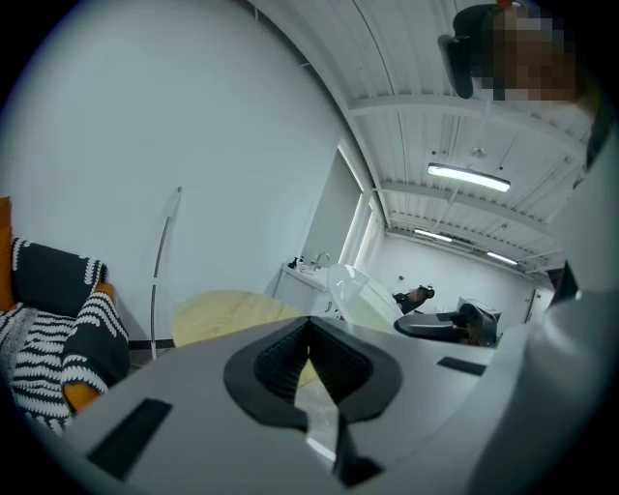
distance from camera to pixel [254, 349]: 61 millimeters
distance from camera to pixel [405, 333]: 144 millimeters
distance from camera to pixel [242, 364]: 49 millimeters
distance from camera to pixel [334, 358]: 73 millimeters
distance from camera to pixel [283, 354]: 73 millimeters
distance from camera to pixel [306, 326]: 95 millimeters
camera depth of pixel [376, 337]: 71 millimeters
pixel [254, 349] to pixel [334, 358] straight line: 46 millimeters
